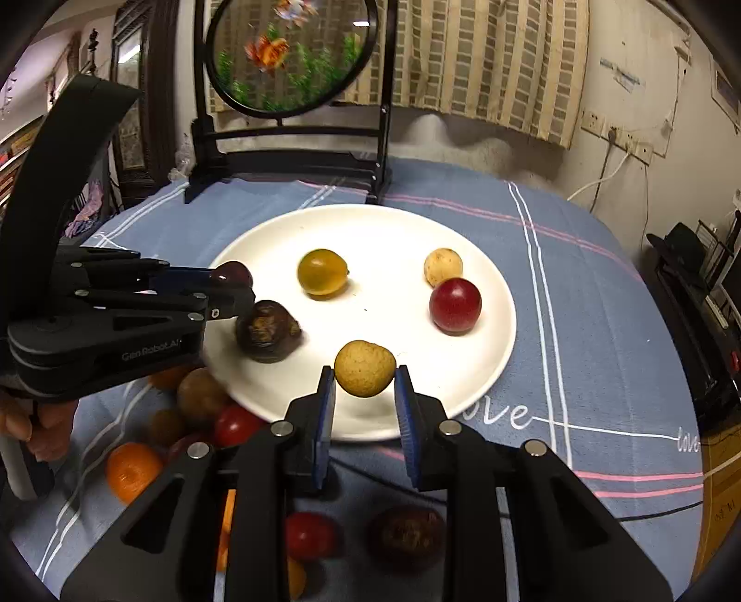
The breadth of the red apple near (456, 297) is about 4.0 centimetres.
In the comparison between the red apple near (456, 297) and the black stand near (371, 174), the closer to the camera is the red apple.
Of the dark brown wrinkled fruit near (268, 333) and the small yellow fruit near (443, 264), the one sitting further away is the small yellow fruit.
